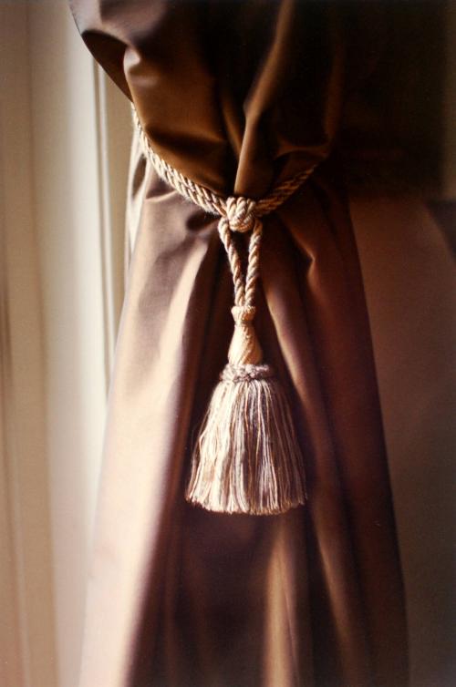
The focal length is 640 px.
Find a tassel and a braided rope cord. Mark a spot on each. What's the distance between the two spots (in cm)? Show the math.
Tassel: at (245, 386), depth ≈ 47.9 cm
Braided rope cord: at (229, 217), depth ≈ 48.2 cm
Difference in the image plane ≈ 12.8 cm
Depth difference = 48.2 - 47.9 = 0.3 cm
Straight-line distance = √(difference in the image plane² + depth difference²) = √(12.8² + 0.3²) = 12.8 cm
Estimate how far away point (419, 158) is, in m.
0.538
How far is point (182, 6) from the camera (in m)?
0.454
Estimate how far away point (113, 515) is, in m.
0.526
